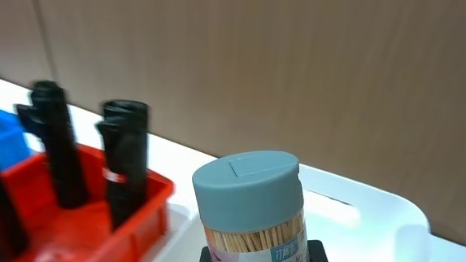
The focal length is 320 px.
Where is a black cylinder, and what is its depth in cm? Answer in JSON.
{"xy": [124, 126], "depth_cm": 30.5}
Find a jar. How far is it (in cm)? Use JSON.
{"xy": [249, 193], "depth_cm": 11.2}
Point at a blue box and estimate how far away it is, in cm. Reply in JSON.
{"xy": [11, 148], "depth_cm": 42.4}
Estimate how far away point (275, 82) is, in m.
0.430
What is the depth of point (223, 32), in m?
0.425
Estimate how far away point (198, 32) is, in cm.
44.1
